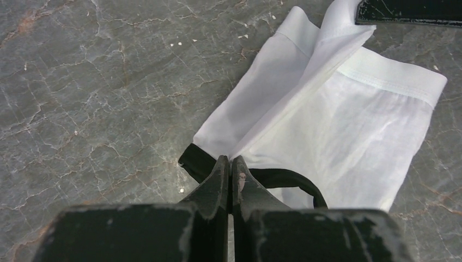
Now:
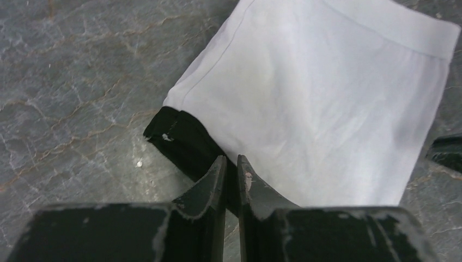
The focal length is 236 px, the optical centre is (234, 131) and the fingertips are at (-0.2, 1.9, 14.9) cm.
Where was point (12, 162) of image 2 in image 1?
[99, 186]
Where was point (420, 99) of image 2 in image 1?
[410, 138]
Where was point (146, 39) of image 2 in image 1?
[188, 98]
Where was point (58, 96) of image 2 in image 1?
[128, 141]
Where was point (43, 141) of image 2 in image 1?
[118, 172]
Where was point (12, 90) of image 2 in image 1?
[100, 137]
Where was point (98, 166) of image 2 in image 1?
[153, 191]
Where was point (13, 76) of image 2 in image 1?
[101, 127]
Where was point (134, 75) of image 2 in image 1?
[179, 125]
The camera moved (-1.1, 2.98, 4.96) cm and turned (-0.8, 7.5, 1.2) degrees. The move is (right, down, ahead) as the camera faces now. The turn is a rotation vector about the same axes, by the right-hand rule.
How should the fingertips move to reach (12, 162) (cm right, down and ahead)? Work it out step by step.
In image 1: (99, 186)
Lens distortion: small
With the camera's turn undone = (99, 186) rotated by (0.8, -7.5, -1.2) degrees = (56, 191)
Disparity in x = 56 - 12 = 44 px
Pixels from centre = 56 - 234 = -178 px
Depth = (focal length * move right - pixels from centre * move ahead) / disparity = (236 * (-1.1) - (-178) * 4.96) / 44 = (-259.6 - (-882.88)) / 44 = 623.28 / 44 = 14.2 cm
Right of the camera = (x - centre x) * depth / focal length = (12 - 234) * 14.2 / 236 = -13.4 cm
Down from the camera = (y - centre y) * depth / focal length = (162 - 131) * 14.2 / 236 = 1.9 cm
Offset = (right, down, depth) - fingertips = (-13.4, 1.9, 14.2) - (-0.2, 1.9, 14.9) = (-13.2, 0.0, -0.7) cm
Would closing now pinch that exact spot? no
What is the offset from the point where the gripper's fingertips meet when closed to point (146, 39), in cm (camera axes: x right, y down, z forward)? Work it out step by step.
In image 1: (188, 98)
Lens distortion: small
With the camera's turn undone = (188, 98) rotated by (0.8, -7.5, -1.2) degrees = (154, 95)
Disparity in y = 95 - 39 = 56 px
Pixels from centre = 95 - 131 = -36 px
Depth = (focal length * move down - pixels from centre * move ahead) / disparity = (236 * 2.98 - (-36) * 4.96) / 56 = (703.28 - (-178.56)) / 56 = 881.84 / 56 = 15.7 cm
Right of the camera = (x - centre x) * depth / focal length = (146 - 234) * 15.7 / 236 = -5.9 cm
Down from the camera = (y - centre y) * depth / focal length = (39 - 131) * 15.7 / 236 = -6.1 cm
Offset = (right, down, depth) - fingertips = (-5.9, -6.1, 15.7) - (-0.2, 1.9, 14.9) = (-5.7, -8.0, 0.8) cm
Would closing now pinch that exact spot? no
